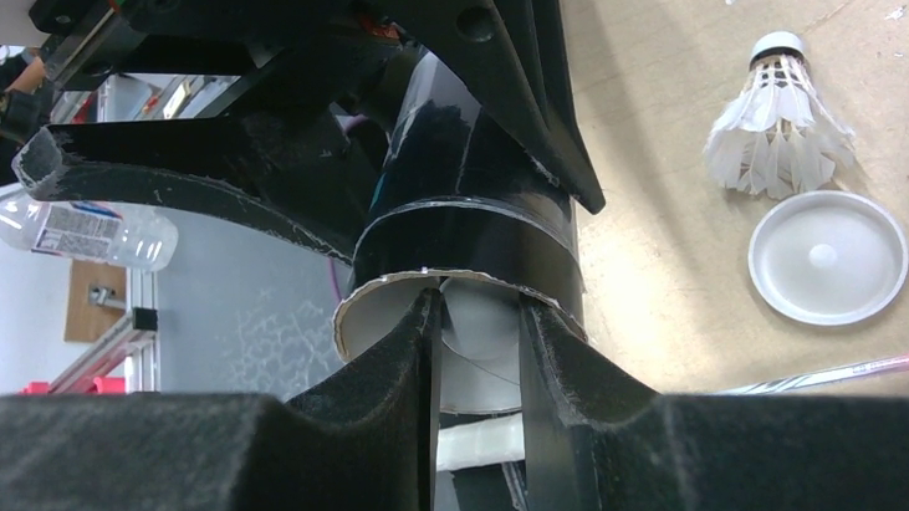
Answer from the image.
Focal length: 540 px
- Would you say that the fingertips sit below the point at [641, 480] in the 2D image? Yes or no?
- No
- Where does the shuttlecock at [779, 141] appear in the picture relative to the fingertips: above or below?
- Above
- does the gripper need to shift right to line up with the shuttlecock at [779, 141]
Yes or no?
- Yes
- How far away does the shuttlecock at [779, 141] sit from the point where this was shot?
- 25 cm
